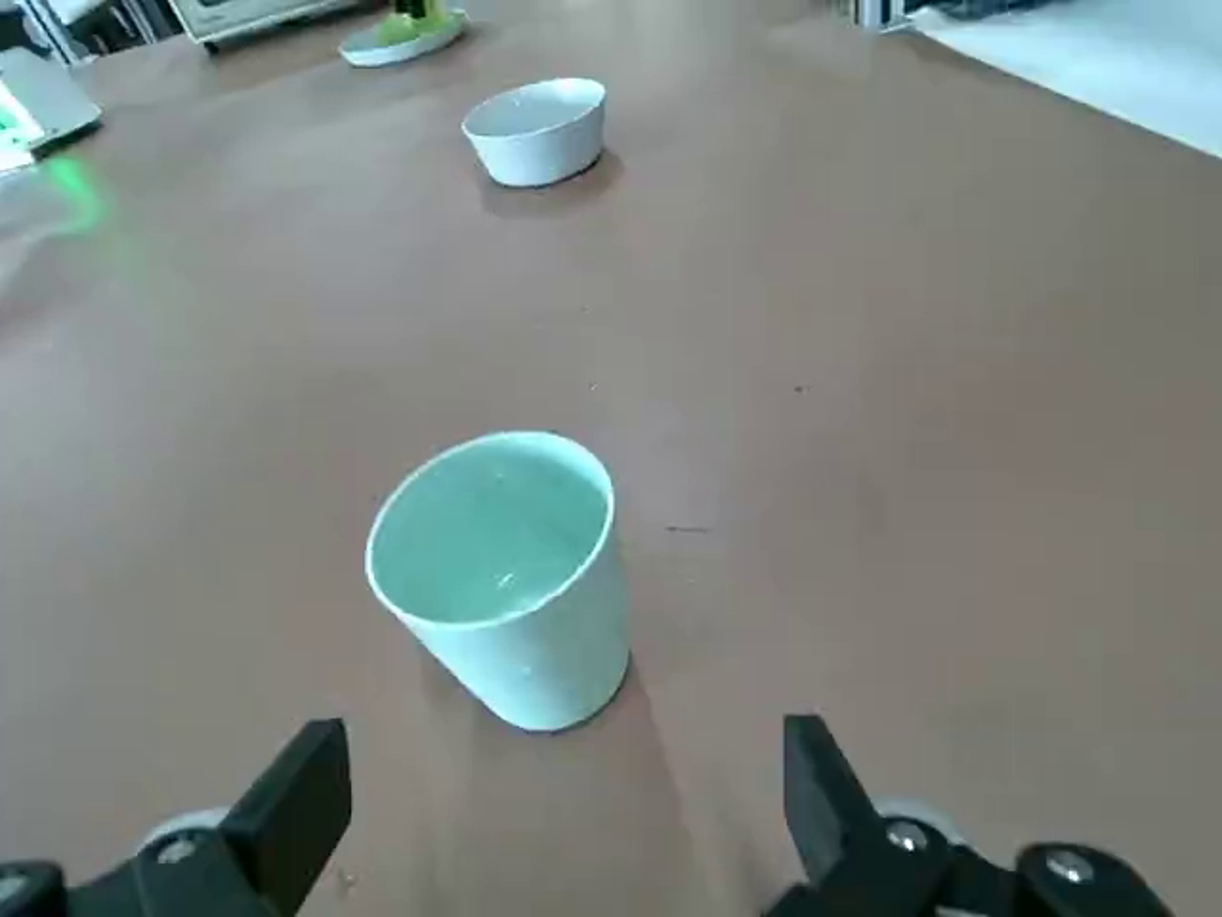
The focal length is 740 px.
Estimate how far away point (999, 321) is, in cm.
36.9
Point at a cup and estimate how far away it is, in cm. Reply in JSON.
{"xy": [489, 553], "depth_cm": 27.6}
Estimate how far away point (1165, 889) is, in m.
0.193
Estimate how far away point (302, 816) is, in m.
0.121
